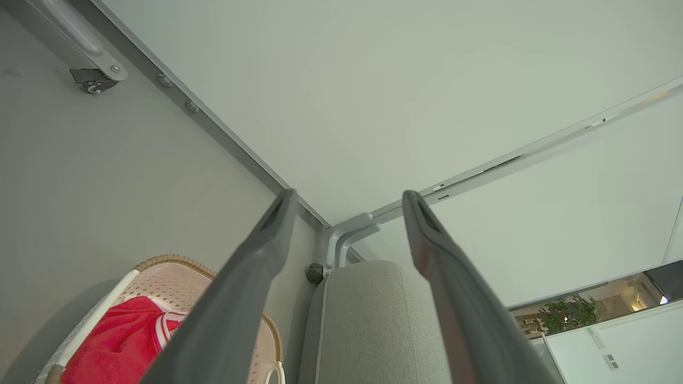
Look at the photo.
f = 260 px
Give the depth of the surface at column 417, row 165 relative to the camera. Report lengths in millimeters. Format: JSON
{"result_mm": 774}

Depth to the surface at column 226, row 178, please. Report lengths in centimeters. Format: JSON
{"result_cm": 72.7}

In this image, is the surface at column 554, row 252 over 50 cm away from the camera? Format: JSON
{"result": true}

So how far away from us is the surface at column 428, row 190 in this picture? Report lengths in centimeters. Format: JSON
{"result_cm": 83.5}

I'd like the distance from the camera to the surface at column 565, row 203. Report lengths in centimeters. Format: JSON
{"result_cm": 85.5}

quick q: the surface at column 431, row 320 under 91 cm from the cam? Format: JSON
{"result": true}

